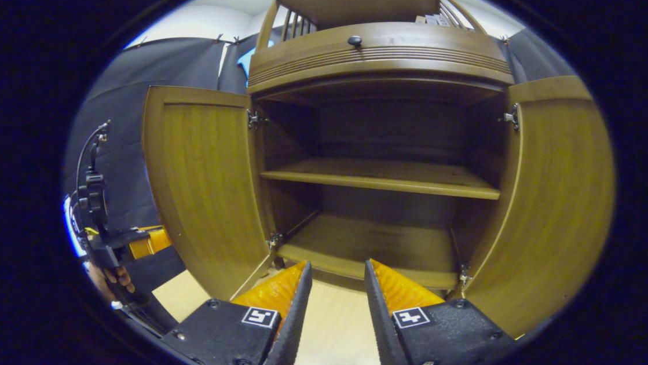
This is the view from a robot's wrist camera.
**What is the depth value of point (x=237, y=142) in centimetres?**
41.1

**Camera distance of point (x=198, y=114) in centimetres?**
29.9

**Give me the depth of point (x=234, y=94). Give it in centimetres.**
36.3

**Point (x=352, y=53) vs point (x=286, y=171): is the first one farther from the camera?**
no

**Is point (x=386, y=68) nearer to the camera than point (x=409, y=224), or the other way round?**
point (x=386, y=68)

